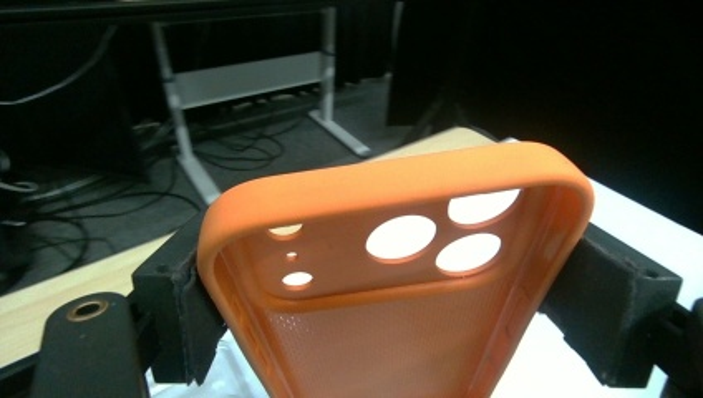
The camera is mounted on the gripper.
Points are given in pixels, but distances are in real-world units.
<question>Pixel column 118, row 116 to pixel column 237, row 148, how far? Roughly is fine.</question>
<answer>Roughly 63 cm</answer>
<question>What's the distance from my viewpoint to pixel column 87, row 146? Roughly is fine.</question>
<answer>Roughly 124 cm</answer>
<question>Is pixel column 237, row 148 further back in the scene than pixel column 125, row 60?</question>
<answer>Yes</answer>
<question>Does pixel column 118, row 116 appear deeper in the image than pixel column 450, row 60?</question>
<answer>No</answer>
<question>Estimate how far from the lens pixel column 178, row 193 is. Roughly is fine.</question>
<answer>Roughly 150 cm</answer>
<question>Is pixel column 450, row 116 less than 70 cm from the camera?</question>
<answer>No</answer>
